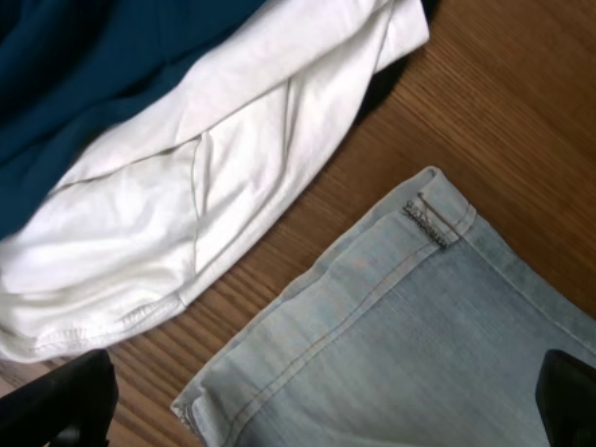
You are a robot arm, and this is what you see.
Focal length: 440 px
To line up with the white garment at <184, 182>, the gripper must shift left.
Seen from the camera, the white garment at <184, 182> lies at a depth of 0.196 m.
